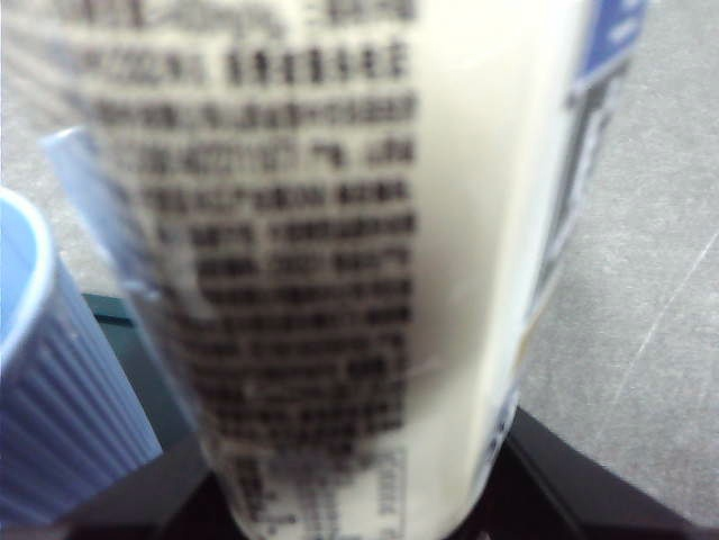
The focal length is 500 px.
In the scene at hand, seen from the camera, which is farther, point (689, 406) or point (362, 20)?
point (689, 406)

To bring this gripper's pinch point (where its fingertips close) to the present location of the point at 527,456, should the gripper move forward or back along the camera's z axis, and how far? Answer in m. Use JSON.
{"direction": "back", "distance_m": 0.040}

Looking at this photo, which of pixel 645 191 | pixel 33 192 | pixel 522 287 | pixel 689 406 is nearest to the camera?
pixel 522 287

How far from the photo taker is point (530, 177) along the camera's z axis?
2.06 inches

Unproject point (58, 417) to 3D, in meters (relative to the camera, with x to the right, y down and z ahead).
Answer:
(-0.060, 0.029, 0.098)

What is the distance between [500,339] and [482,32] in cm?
3.7

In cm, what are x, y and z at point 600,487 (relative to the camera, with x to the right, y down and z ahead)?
(3.4, 3.2, 7.4)

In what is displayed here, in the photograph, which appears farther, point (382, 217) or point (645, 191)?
point (645, 191)

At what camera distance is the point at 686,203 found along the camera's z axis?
0.868 ft

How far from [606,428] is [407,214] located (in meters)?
0.18

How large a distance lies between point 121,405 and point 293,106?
0.367 ft

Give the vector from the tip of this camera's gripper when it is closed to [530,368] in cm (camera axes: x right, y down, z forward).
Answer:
(6.5, 1.1, 8.3)

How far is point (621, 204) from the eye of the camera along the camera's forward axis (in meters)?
0.27

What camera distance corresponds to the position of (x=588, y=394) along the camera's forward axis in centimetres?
19.7

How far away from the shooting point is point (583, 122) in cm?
5.6

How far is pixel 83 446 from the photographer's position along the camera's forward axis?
0.354 ft

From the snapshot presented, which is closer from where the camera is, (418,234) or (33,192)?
(418,234)

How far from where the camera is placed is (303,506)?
6.7cm

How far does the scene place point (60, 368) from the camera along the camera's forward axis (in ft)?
0.32

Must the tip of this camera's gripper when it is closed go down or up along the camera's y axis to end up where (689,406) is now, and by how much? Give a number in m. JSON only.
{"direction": "down", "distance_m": 0.023}

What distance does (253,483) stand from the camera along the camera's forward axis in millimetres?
64

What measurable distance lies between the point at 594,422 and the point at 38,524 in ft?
0.57

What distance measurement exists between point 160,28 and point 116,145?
0.01 metres

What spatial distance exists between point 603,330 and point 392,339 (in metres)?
0.19

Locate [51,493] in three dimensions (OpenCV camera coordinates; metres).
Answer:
(-0.064, 0.045, 0.101)

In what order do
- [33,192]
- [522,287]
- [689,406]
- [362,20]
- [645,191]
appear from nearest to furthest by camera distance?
[362,20]
[522,287]
[689,406]
[645,191]
[33,192]

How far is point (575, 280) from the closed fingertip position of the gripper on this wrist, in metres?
0.15
